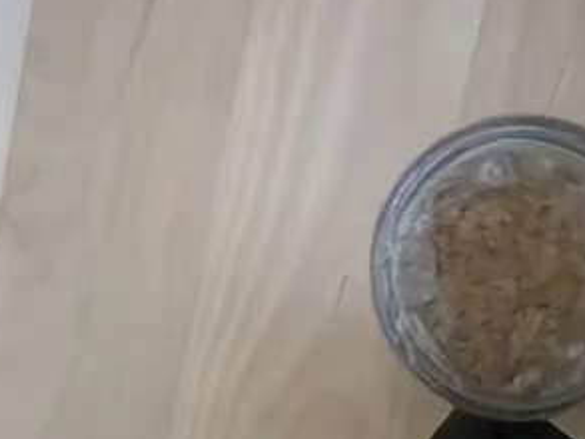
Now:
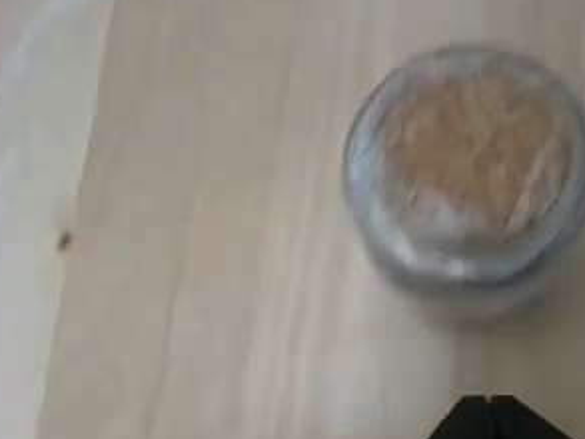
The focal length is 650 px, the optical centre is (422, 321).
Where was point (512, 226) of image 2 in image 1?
moved
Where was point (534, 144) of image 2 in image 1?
moved
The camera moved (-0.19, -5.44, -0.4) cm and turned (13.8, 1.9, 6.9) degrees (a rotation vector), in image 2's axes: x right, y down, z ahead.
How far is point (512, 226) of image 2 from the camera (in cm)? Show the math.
Same point in image 1: it moved, so can't triangulate
Depth by eye ≈ 9.0 cm
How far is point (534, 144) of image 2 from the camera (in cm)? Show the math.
Same point in image 1: it moved, so can't triangulate
Depth by eye ≈ 9.1 cm
